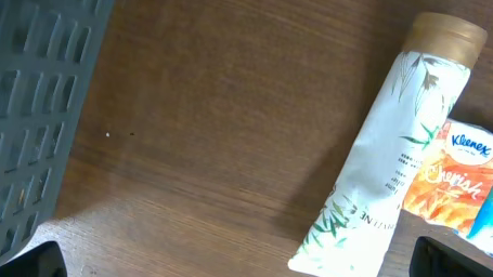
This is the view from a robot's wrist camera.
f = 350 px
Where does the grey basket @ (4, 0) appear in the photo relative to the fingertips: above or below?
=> Above
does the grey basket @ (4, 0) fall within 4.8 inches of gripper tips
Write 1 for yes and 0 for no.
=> 0
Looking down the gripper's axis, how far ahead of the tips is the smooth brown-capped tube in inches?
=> Roughly 6.5 inches
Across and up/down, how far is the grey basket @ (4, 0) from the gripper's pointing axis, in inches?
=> 4.3 inches left and 2.2 inches up
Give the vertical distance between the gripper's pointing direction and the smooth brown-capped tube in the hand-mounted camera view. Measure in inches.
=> 1.2 inches up
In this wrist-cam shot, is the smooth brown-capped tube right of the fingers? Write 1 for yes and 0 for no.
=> 1
